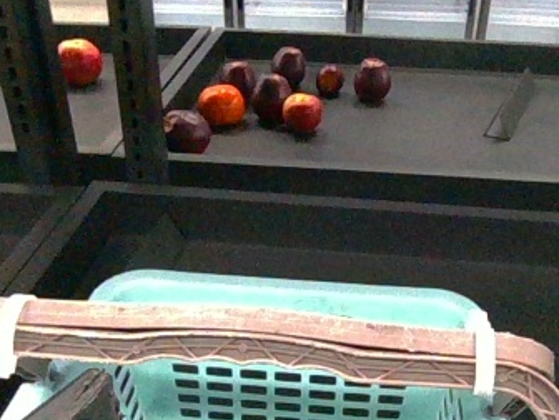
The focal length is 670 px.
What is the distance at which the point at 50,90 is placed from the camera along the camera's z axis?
2.970ft

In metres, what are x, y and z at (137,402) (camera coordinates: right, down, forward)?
(-0.110, 0.149, 0.514)

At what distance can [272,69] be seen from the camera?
5.029ft

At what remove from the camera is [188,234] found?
906 millimetres

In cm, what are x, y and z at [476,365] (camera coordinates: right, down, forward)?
(8.2, 6.5, 26.9)

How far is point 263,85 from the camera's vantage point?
1294 millimetres

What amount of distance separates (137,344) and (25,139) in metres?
0.692

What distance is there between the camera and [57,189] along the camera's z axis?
927 millimetres

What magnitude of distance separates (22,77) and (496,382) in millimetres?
753

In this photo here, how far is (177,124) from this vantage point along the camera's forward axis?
3.613 ft

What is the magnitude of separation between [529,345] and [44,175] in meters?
0.788

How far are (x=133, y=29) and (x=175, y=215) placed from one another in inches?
9.48

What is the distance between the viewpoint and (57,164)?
0.939 meters

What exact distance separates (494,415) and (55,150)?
730 millimetres

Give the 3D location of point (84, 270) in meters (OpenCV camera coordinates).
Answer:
(-0.238, 0.075, 0.825)

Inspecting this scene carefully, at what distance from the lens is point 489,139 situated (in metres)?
1.241

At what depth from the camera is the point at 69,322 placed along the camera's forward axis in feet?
0.975
